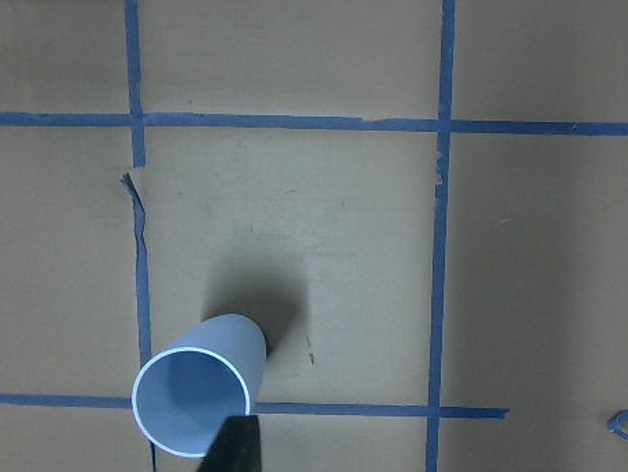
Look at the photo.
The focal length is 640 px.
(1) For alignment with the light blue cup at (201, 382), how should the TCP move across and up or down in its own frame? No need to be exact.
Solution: left 17 cm, down 12 cm
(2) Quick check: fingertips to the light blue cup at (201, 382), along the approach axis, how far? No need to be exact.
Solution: 34 cm
